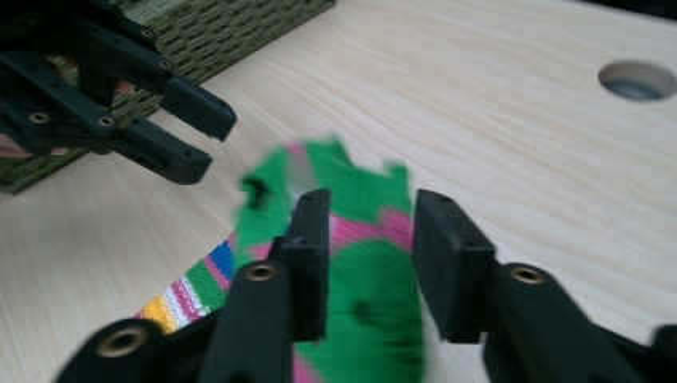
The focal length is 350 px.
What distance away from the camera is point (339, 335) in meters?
0.146

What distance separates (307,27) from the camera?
377mm

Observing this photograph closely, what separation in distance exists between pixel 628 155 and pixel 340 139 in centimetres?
18.8

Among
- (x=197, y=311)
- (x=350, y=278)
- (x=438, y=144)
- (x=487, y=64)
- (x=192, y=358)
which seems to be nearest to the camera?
(x=192, y=358)

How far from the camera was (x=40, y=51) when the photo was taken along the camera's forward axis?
0.555 feet

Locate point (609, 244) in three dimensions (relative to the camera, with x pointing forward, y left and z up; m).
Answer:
(0.187, -0.147, -0.029)

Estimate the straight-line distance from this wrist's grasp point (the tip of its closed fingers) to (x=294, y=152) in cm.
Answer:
10.0

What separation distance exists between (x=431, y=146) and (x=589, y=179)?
98 millimetres

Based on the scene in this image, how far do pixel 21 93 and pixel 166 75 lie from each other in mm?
64

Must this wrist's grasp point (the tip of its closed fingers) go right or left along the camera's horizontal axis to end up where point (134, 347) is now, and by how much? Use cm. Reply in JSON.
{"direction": "left", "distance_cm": 4.0}

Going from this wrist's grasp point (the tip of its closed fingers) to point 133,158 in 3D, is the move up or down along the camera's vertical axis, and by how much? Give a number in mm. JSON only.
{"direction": "up", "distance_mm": 22}

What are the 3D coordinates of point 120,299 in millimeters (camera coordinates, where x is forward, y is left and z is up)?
(224, 141, -70)

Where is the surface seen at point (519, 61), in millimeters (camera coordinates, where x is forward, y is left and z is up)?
(283, -149, 107)

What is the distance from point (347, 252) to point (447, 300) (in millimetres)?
95

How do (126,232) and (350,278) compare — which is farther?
(126,232)

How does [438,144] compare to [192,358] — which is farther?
[438,144]

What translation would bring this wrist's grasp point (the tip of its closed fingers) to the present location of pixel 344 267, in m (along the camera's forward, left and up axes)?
(0.053, 0.006, -0.030)

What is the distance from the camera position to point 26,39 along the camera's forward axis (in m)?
0.160

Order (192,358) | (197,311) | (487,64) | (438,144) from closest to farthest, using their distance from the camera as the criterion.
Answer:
(192,358) → (197,311) → (438,144) → (487,64)

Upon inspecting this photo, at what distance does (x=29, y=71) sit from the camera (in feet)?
0.485

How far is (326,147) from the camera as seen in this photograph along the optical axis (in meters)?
0.201

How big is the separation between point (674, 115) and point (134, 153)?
0.326 meters

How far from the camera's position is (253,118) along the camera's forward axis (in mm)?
304

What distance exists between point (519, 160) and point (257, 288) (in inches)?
8.55

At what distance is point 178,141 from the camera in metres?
0.171

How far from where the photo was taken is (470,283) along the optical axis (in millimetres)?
69

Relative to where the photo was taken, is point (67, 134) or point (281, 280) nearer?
point (281, 280)
